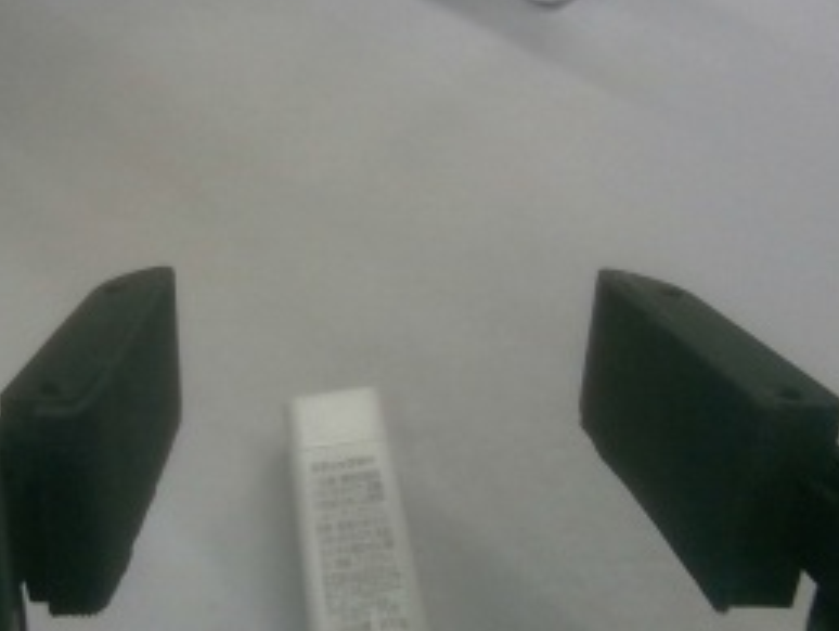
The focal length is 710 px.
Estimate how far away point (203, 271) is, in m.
0.186
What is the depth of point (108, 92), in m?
0.229
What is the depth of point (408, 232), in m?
0.190
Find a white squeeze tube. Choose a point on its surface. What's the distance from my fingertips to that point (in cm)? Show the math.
Where the fingertips would meet: pixel (372, 321), depth ≈ 11.2 cm
White squeeze tube: pixel (356, 535), depth ≈ 12.2 cm
Ahead = object depth - fingertip depth = 12.2 - 11.2 = 1.0 cm
Right of the fingertips ≈ -0.2 cm
Down from the fingertips ≈ 3.8 cm
Straight-line distance = √(ahead² + right² + down²) = √(1.0² + (-0.2)² + 3.8²) = 3.9 cm
